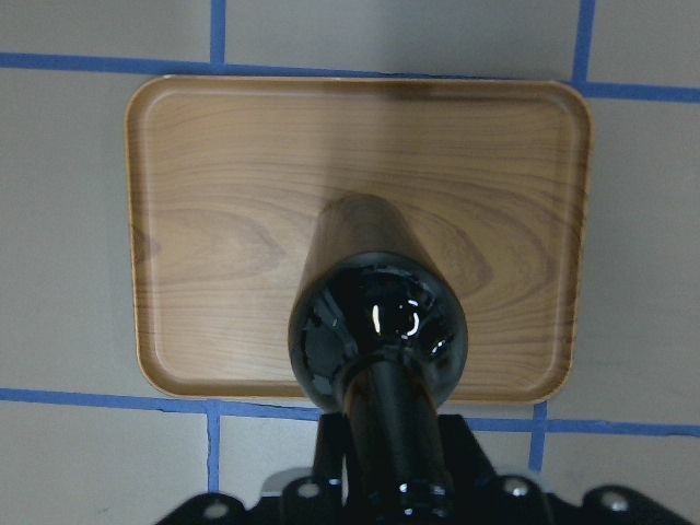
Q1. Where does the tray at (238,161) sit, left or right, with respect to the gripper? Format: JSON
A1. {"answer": "left"}

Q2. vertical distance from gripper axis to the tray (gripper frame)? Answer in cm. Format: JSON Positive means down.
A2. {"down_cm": -10.8}

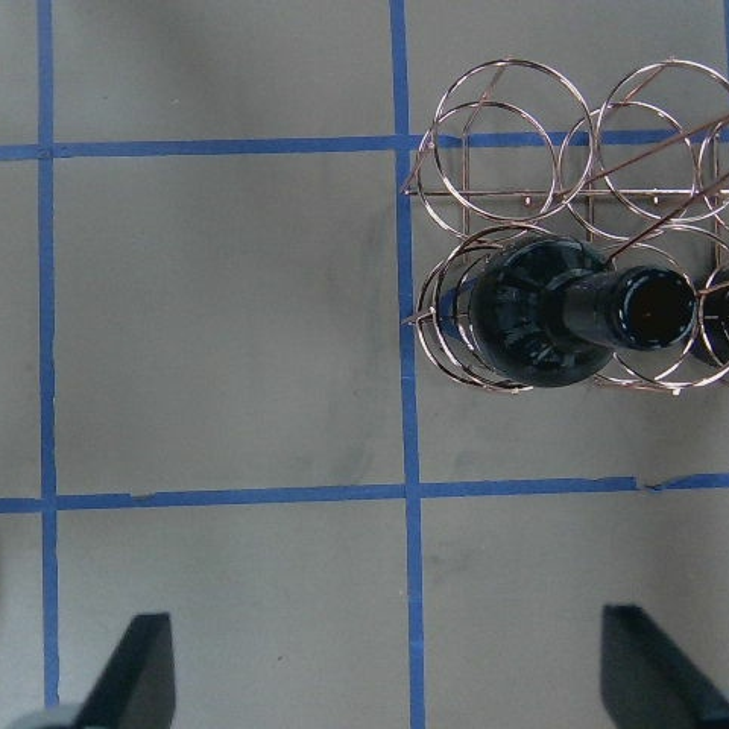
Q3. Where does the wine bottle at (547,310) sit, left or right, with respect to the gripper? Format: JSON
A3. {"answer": "right"}

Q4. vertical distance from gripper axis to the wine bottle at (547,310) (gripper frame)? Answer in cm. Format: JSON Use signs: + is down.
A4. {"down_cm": -6.9}

